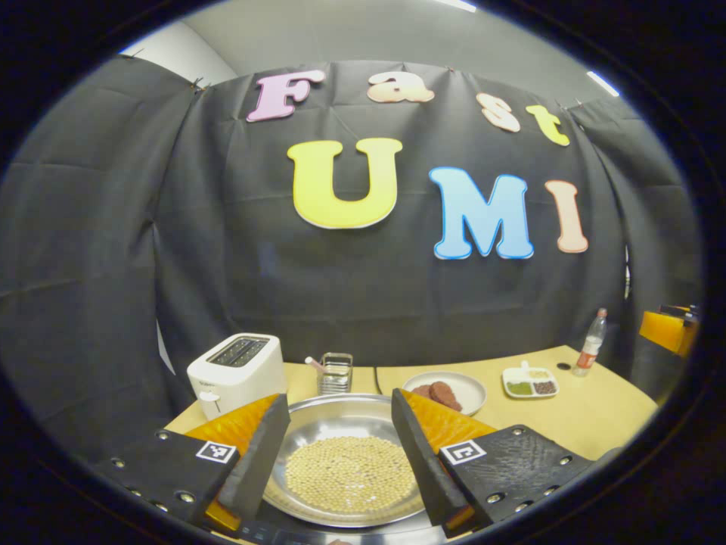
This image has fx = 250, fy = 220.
does pixel (148, 248) exceed 100 centimeters in distance from the camera
Answer yes or no.
No
Which one is farther, camera-wise: pixel (227, 411) or the small white divided dish at (529, 382)?
The small white divided dish at (529, 382)
From where this photo was taken, how far away is the toaster at (236, 372)? Give it in centimeters. No need to be exact.
About 34 centimeters
Range to pixel (305, 219)? Give it in centimeters. No need to be exact.
About 67 centimeters
depth from camera for the white plate at (463, 387)
Give it in centimeters. No need to be exact.
About 54 centimeters
